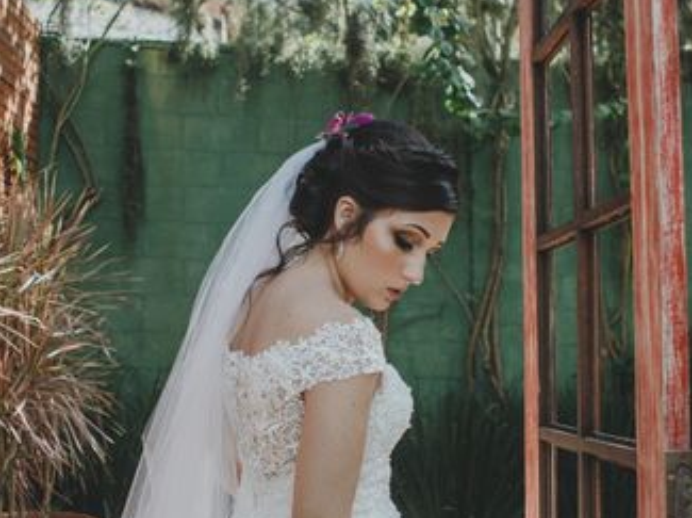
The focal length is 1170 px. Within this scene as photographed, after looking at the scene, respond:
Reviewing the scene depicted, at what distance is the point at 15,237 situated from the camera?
404cm

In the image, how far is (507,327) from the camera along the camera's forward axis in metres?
5.99

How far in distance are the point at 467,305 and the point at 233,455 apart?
3948mm

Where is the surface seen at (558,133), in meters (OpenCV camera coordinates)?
(1.11, -0.65, 6.04)

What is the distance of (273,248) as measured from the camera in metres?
2.20

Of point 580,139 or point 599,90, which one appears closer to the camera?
point 580,139

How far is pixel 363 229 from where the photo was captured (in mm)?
1946

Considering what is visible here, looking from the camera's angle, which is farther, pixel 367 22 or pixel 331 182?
pixel 367 22

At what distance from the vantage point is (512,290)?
601cm

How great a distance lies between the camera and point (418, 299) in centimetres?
599

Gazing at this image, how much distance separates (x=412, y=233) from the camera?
6.42 ft

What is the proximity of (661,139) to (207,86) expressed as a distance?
459 centimetres

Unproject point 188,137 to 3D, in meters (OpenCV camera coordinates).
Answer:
(-0.80, -0.62, 5.95)

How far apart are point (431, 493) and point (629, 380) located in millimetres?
1081

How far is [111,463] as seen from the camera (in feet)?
17.7

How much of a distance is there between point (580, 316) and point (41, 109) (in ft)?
14.5

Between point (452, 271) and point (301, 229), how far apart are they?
401 centimetres

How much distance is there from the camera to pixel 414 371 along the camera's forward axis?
5.95 meters

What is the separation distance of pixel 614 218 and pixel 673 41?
38 cm

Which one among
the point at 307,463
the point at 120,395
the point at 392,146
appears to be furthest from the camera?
the point at 120,395

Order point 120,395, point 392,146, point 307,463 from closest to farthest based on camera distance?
point 307,463
point 392,146
point 120,395

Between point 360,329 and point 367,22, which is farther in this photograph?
point 367,22

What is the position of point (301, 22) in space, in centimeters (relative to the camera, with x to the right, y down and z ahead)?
(-24, -125, 618)
